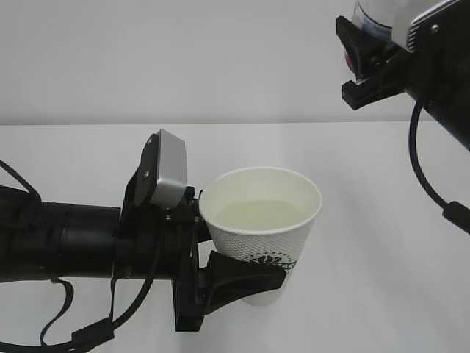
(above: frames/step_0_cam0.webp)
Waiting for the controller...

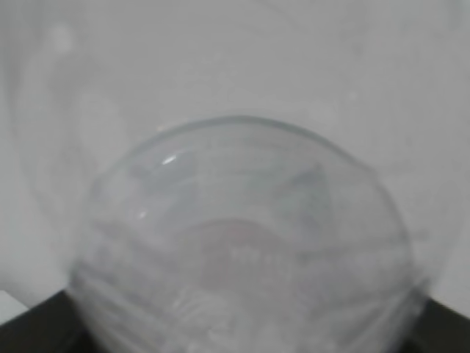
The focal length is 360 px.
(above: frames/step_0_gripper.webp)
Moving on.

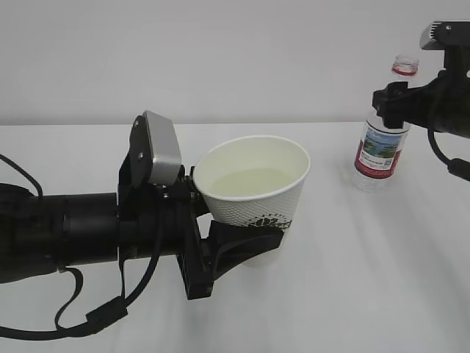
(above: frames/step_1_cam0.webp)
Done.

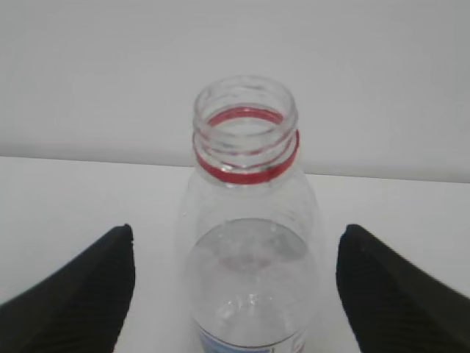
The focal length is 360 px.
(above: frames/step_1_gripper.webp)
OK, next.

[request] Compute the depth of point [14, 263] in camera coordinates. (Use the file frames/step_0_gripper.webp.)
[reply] 49.1 cm
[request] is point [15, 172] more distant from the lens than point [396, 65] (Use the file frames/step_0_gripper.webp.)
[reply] Yep
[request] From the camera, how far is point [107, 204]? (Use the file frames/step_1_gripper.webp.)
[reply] 35.7 cm
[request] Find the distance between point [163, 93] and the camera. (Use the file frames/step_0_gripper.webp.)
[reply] 41.1 cm
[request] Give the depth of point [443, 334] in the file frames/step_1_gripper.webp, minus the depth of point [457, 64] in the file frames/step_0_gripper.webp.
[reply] -29.3 cm
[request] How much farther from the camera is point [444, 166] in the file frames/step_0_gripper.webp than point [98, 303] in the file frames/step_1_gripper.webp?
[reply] 26.6 cm
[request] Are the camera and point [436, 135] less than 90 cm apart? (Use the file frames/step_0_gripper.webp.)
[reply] Yep
